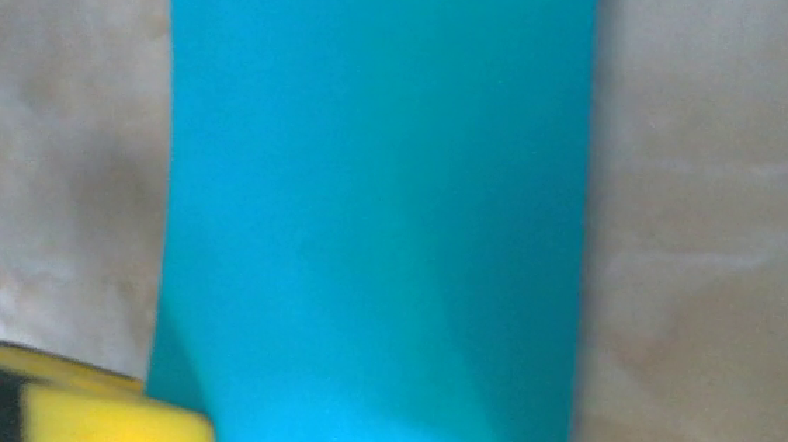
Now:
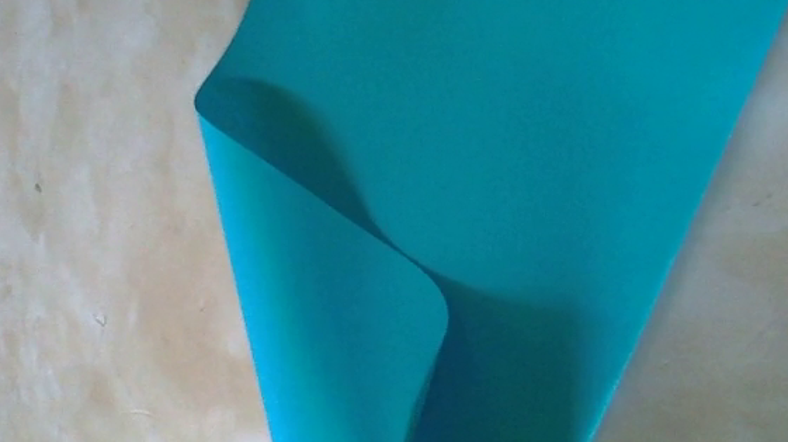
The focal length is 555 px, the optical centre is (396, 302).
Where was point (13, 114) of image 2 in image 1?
out of view
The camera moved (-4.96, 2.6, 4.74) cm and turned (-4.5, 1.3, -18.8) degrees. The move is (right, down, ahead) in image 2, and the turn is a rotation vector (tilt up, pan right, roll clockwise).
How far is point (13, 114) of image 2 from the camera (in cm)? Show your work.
Same point in image 1: out of view, so can't triangulate
Estimated depth: about 18.9 cm
